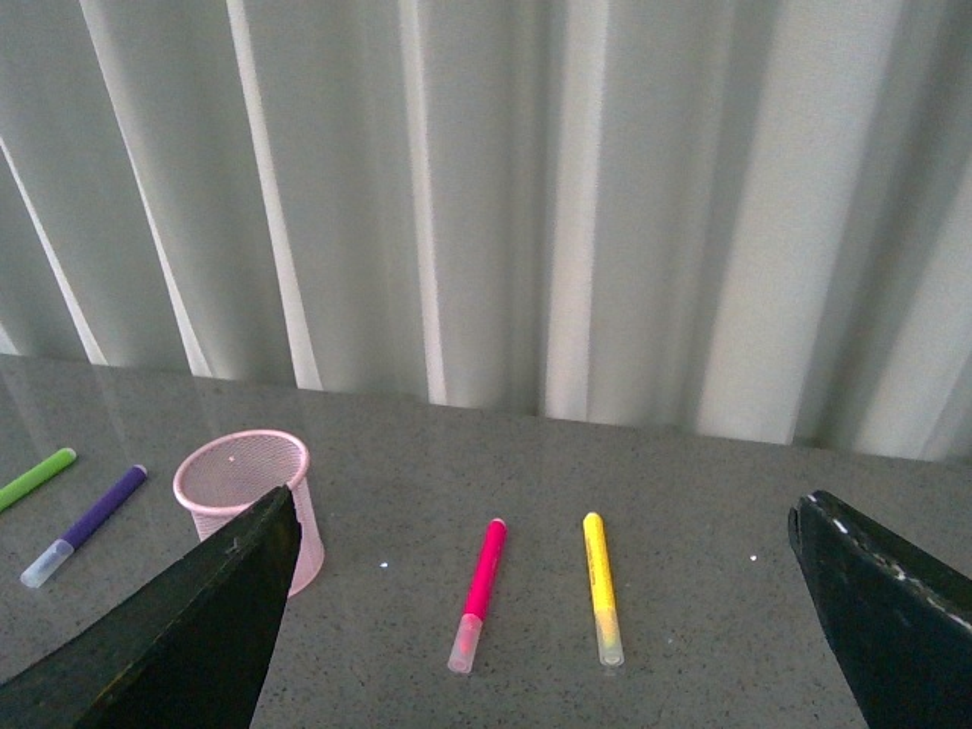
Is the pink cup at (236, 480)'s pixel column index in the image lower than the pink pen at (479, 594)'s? yes
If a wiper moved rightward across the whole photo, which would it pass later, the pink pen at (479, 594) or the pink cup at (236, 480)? the pink pen
